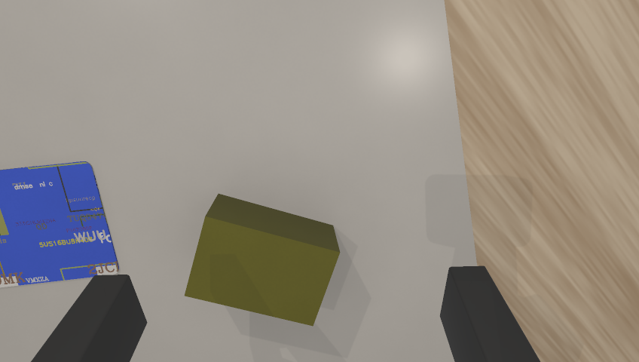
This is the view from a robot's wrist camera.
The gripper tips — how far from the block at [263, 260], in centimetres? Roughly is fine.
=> roughly 5 centimetres
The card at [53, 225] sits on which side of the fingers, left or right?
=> Left, judging by the image.
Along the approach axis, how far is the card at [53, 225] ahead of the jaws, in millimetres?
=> I'd say 64 millimetres.
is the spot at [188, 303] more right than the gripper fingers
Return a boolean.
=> False
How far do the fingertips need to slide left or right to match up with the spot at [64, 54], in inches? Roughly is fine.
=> 4 inches left or so.
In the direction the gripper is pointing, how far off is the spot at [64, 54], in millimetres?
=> 85 millimetres in the pointing direction.
